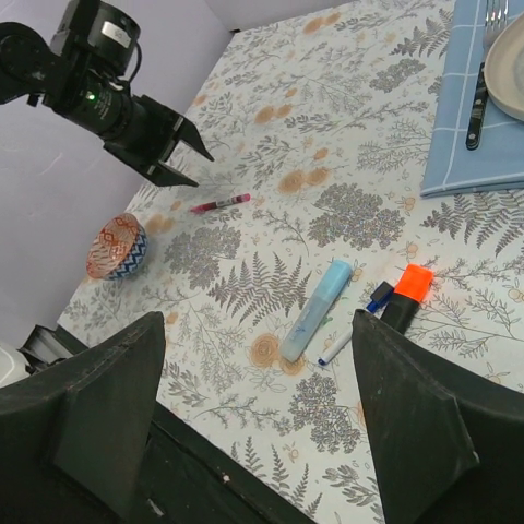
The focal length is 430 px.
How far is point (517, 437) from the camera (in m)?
0.052
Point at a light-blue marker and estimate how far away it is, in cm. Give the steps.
Location: (335, 277)
Edges: (286, 358), (345, 262)
Apparent size = sqrt((345 - 286)^2 + (358 - 262)^2) = 113 px
Actual size ≈ 11.8 cm
Depth = focal length * actual size / apparent size = 430 * 11.8 / 113 = 44.9 cm
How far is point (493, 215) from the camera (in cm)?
40.1
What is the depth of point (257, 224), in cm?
58.7
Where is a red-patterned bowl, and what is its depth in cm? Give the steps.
Location: (107, 253)
Edges: (100, 277), (137, 221)
Apparent size = sqrt((137 - 100)^2 + (277 - 221)^2) = 67 px
Actual size ≈ 10.8 cm
Depth = focal length * actual size / apparent size = 430 * 10.8 / 67 = 69.3 cm
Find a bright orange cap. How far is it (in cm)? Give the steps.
Location: (413, 286)
Edges: (408, 297), (420, 266)
Apparent size = sqrt((420 - 408)^2 + (297 - 266)^2) = 33 px
Actual size ≈ 3.2 cm
Depth = focal length * actual size / apparent size = 430 * 3.2 / 33 = 41.7 cm
